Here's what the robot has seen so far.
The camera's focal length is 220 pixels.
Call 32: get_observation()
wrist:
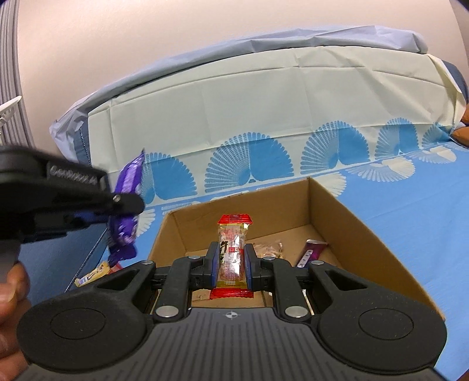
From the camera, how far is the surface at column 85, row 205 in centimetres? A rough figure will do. 12 cm.
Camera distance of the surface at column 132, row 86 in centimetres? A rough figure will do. 61 cm.
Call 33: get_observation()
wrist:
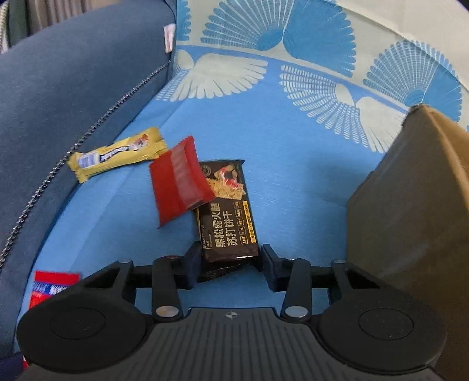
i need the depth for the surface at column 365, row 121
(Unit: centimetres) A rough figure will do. 30 cm.
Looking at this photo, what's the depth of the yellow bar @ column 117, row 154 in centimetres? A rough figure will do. 20 cm.
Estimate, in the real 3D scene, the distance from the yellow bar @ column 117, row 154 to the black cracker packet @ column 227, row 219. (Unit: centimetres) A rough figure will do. 13 cm.
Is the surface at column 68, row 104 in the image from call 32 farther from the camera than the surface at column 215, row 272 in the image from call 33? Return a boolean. True
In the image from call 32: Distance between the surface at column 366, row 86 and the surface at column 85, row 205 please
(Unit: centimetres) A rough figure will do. 85 cm.
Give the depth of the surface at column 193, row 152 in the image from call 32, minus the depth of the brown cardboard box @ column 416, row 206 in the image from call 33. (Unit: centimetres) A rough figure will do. 55 cm.
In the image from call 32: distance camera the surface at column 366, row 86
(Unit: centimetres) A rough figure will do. 60 cm.
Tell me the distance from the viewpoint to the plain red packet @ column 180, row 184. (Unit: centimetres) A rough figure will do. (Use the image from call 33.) 18 cm.
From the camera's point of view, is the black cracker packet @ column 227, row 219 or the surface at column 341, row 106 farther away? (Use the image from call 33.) The surface at column 341, row 106.
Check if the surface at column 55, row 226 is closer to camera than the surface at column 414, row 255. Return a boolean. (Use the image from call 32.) True
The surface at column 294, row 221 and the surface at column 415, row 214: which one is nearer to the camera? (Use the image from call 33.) The surface at column 415, row 214.
